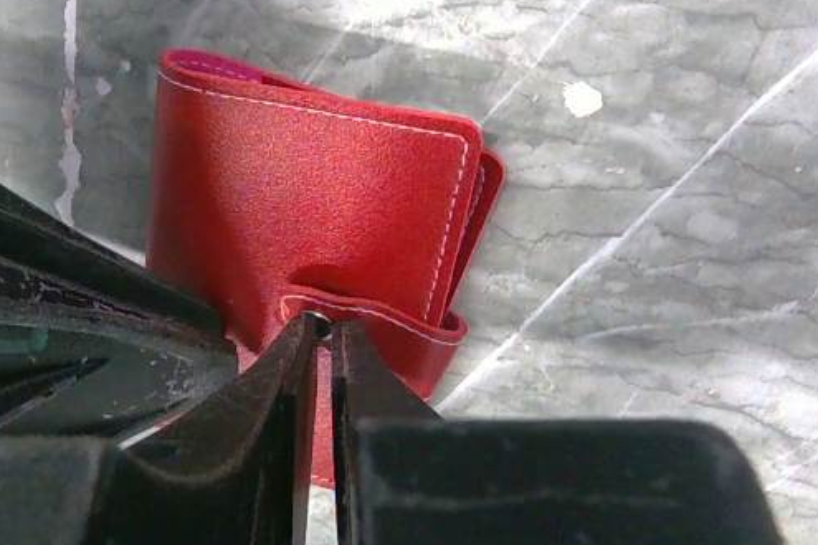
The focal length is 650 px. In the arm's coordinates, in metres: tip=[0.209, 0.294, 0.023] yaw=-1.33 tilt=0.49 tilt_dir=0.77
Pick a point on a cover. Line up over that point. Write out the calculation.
Cover: at (308, 203)
Going straight down, the gripper lands at: (357, 283)
Gap right in the image: about -0.006 m
Gap up in the image: about 0.028 m
Image right, in the arm's axes = (cos(yaw), sin(yaw)) = (cos(-1.33), sin(-1.33)) = (0.238, -0.971)
Image up, in the arm's axes = (-sin(yaw), cos(yaw)) = (0.971, 0.238)
Move = gap right * image right + gap up * image up = -0.006 * (0.238, -0.971) + 0.028 * (0.971, 0.238) = (0.026, 0.012) m
Goal = tip + move = (0.209, 0.294) + (0.026, 0.012) = (0.235, 0.306) m
Distance to move = sqrt(0.026^2 + 0.012^2) = 0.029 m
Lined up to begin with (within 0.02 m)? 0.029 >= 0.02, so no
